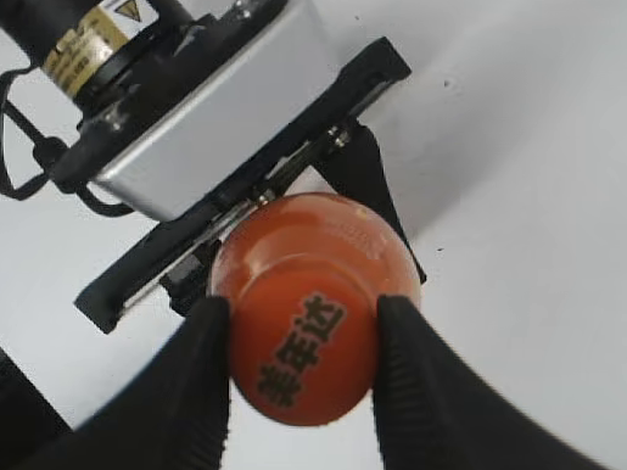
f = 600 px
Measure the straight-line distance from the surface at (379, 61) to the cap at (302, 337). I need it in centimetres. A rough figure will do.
approx. 16 cm
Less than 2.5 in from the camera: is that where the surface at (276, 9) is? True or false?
false
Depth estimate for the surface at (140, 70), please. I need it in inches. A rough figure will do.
approx. 8 in
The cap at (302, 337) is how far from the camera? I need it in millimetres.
approx. 106 mm
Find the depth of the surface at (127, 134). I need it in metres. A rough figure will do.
approx. 0.15 m
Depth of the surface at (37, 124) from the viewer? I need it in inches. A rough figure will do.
approx. 14 in
